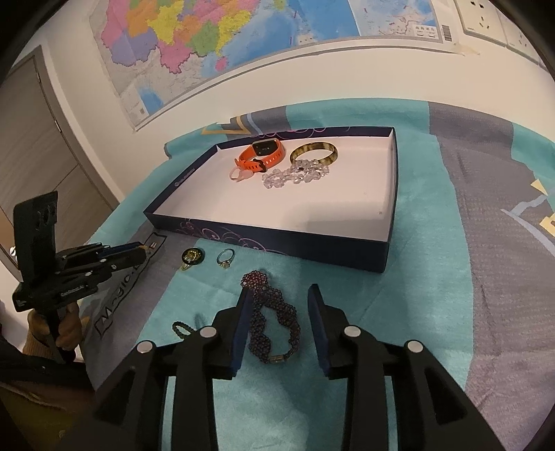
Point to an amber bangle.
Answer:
[314, 153]

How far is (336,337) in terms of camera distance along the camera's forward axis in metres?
0.076

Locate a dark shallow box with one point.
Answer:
(385, 239)

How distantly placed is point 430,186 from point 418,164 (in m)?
0.042

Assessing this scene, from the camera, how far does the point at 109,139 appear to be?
72.6cm

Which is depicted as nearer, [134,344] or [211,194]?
[134,344]

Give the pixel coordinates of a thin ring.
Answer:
(225, 258)

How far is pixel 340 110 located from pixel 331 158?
14.4cm

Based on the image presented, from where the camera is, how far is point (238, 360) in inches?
2.85

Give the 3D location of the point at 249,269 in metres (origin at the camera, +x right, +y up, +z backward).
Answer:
(-0.024, -0.024, -0.173)

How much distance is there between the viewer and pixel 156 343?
0.484 ft

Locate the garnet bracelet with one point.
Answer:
[267,326]

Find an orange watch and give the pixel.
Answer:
(267, 154)

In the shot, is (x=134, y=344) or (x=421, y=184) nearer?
(x=134, y=344)

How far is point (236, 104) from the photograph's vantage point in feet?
1.287

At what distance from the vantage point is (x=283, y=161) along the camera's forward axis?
0.907 feet

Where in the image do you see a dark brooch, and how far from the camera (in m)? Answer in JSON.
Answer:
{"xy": [193, 257], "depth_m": 0.195}

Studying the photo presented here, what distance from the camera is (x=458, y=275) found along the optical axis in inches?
4.19

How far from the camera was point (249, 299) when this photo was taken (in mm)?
108

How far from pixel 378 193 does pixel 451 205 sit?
0.242ft

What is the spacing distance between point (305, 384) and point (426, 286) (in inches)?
3.85

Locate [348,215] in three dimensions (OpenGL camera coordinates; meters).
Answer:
(0.060, 0.021, -0.177)

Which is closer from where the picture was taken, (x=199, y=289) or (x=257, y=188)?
(x=199, y=289)
